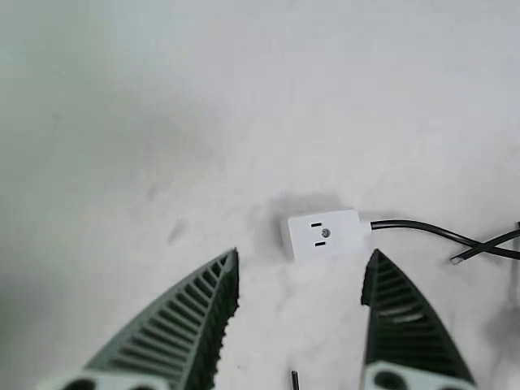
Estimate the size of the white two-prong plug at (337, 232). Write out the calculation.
Actual span ≈ 6.4 cm
Endpoints: (282, 240), (369, 229)
Span in pixels = sqrt((369 - 282)^2 + (240 - 229)^2) = 88 px
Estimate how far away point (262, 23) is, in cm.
28.9
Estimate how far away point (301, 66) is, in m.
0.285
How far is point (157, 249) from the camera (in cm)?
24.0
